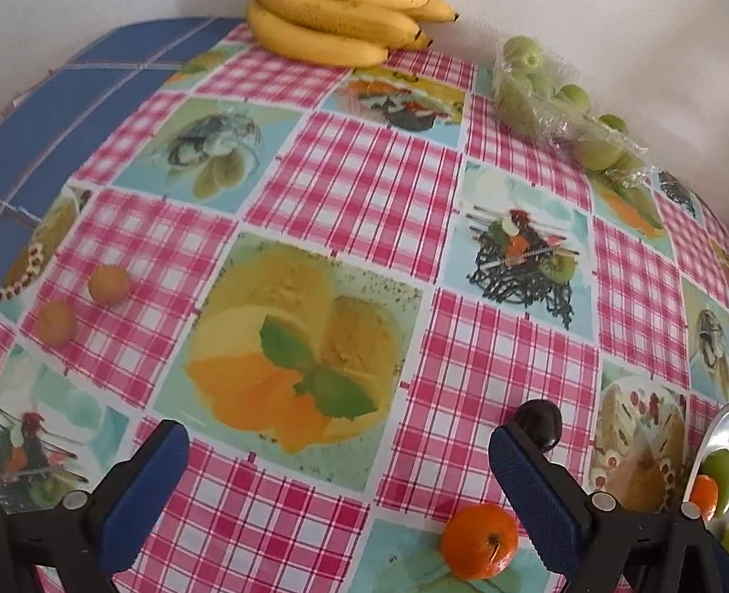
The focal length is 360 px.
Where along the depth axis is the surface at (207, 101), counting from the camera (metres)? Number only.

0.267

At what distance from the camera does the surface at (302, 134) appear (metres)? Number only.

0.255

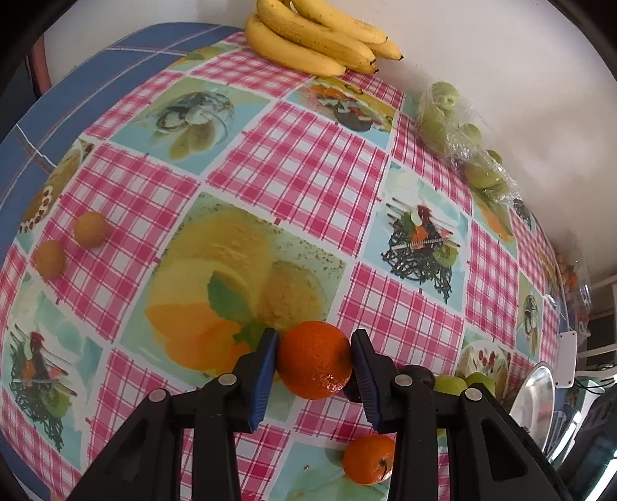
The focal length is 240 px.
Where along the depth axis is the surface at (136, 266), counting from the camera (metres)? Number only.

0.125

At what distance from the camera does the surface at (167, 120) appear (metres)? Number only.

0.168

